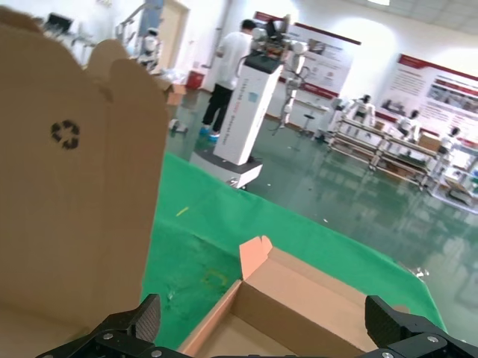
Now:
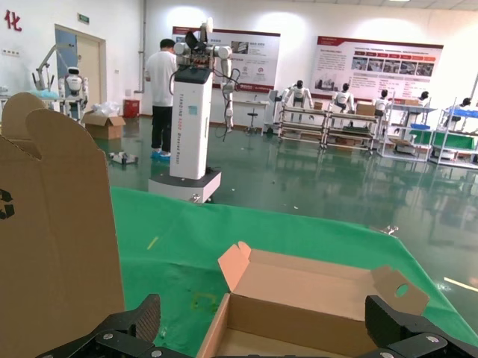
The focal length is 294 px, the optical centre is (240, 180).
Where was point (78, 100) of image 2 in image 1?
[150, 60]
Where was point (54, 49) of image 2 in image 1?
[142, 8]
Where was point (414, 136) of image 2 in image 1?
[475, 184]
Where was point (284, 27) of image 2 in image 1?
[367, 37]
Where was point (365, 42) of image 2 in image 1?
[451, 72]
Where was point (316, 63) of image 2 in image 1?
[390, 81]
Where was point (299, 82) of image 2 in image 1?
[367, 97]
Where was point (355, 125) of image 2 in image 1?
[412, 156]
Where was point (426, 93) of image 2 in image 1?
out of view
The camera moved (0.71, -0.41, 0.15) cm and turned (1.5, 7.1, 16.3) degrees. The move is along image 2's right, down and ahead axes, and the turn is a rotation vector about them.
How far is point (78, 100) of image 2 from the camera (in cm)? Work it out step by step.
In image 1: (150, 60)
Lens distortion: small
With the camera's turn undone = (150, 60) rotated by (-1.5, -7.1, -16.3) degrees = (79, 99)
Disparity in x = 79 − 78 = 1 px, too small to triangulate
Depth ≈ 527.4 cm
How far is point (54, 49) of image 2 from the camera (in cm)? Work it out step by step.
In image 1: (142, 8)
Lens distortion: small
With the camera's turn undone = (142, 8) rotated by (-1.5, -7.1, -16.3) degrees = (55, 49)
Disparity in x = 55 − 54 = 1 px, too small to triangulate
Depth ≈ 535.7 cm
